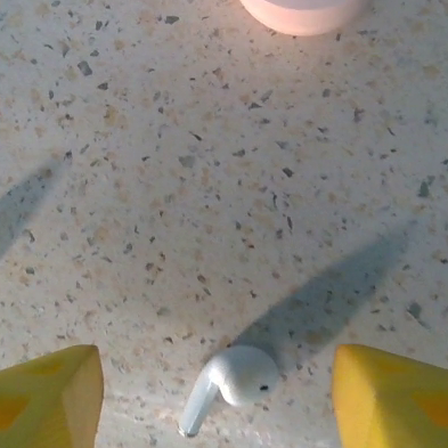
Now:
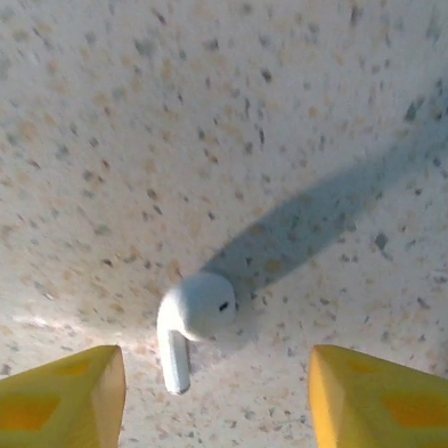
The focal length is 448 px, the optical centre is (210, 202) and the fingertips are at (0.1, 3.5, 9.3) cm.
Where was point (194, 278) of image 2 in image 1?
[242, 350]
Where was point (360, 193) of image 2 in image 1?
[387, 265]
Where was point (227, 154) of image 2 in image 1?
[261, 240]
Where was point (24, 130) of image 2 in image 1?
[99, 233]
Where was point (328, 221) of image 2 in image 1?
[361, 294]
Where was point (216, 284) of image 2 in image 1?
[262, 356]
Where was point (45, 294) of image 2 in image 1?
[119, 369]
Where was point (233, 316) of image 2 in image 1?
[282, 386]
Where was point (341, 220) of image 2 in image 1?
[373, 292]
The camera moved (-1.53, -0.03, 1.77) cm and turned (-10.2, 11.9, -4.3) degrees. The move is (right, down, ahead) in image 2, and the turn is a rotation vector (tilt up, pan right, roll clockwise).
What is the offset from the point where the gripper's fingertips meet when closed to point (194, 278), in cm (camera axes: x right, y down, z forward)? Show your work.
In image 1: (242, 350)
Lens distortion: small
With the camera's turn undone = (242, 350) rotated by (10.2, -11.9, 4.3) degrees = (141, 265)
Parallax in x = 141 − 194 = -53 px
Pixels from centre = 141 − 210 = -69 px
Depth = (focal length × move right − pixels from centre × move ahead) ÷ parallax = (448 × (-1.53) − (-69) × 1.77) ÷ (-53) = (-685.44 − (-122.13)) ÷ (-53) = -563.31 ÷ (-53) = 10.6 cm
Right of the camera = (x − centre x) × depth ÷ focal length = (194 − 210) × 10.6 ÷ 448 = -0.4 cm
Down from the camera = (y − centre y) × depth ÷ focal length = (278 − 202) × 10.6 ÷ 448 = 1.8 cm
From the fingertips = (right, down, depth) − fingertips = (-0.4, 1.8, 10.6) − (0.1, 3.5, 9.3) = (-0.5, -1.7, 1.3) cm
Would the fingertips close on that exact spot? no
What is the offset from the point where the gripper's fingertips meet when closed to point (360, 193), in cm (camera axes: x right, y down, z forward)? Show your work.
In image 1: (387, 265)
Lens distortion: small
With the camera's turn undone = (387, 265) rotated by (10.2, -11.9, 4.3) degrees = (283, 192)
Parallax in x = 283 − 360 = -77 px
Pixels from centre = 283 − 210 = 73 px
Depth = (focal length × move right − pixels from centre × move ahead) ÷ parallax = (448 × (-1.53) − 73 × 1.77) ÷ (-77) = (-685.44 − 129.21) ÷ (-77) = -814.65 ÷ (-77) = 10.6 cm
Right of the camera = (x − centre x) × depth ÷ focal length = (360 − 210) × 10.6 ÷ 448 = 3.5 cm
Down from the camera = (y − centre y) × depth ÷ focal length = (193 − 202) × 10.6 ÷ 448 = -0.2 cm
From the fingertips = (right, down, depth) − fingertips = (3.5, -0.2, 10.6) − (0.1, 3.5, 9.3) = (3.4, -3.7, 1.3) cm
Would the fingertips close on that exact spot? no
